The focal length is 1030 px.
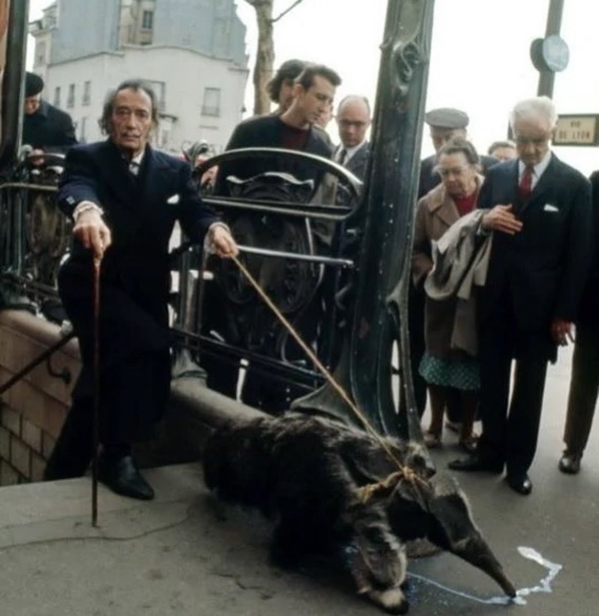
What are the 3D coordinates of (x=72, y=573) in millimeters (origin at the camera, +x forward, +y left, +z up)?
(3600, 794, -928)

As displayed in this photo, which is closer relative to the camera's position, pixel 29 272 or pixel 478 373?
pixel 478 373

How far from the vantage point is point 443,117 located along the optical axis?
271 inches

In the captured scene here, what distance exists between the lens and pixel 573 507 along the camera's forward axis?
4938 millimetres

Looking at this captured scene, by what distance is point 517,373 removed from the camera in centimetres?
518

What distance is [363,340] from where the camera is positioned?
441 centimetres

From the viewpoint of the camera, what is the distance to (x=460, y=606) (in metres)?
3.60

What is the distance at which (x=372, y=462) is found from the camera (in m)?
3.72

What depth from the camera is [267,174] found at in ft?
17.0

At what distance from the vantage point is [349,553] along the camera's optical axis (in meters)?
3.89

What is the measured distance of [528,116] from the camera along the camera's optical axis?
5035 millimetres

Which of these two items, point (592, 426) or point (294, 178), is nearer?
point (294, 178)

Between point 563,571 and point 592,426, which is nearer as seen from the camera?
point 563,571

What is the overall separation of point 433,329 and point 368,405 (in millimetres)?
1518

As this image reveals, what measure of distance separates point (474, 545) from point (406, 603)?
1.10 feet

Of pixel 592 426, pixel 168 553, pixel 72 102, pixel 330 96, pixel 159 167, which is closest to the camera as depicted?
pixel 168 553

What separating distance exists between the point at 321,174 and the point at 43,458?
11.3ft

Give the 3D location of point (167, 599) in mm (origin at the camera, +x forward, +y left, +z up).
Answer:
(3453, 443, -978)

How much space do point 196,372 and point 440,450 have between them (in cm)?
147

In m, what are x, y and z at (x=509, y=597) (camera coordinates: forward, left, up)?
(3.71, -0.76, -1.04)

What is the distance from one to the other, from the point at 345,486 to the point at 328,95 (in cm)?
266

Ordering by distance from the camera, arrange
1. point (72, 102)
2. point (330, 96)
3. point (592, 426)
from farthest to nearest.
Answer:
point (72, 102), point (592, 426), point (330, 96)

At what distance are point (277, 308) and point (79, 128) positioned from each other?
50.9 m
